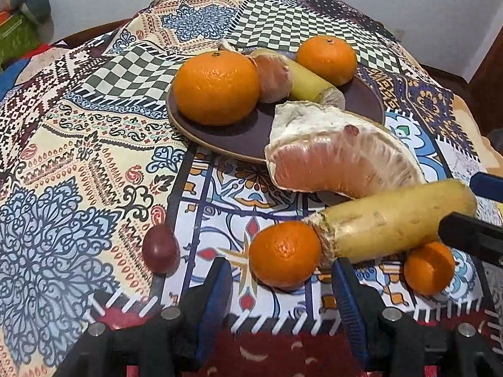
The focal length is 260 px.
**Question:** how wide the small orange at <285, 254> is?
Options: 0.06 meters | 0.04 meters | 0.10 meters
**Answer:** 0.04 meters

**Question:** Which is the more faraway one, the small orange at <285, 254> or the table at <70, 162>?
Options: the small orange | the table
**Answer:** the table

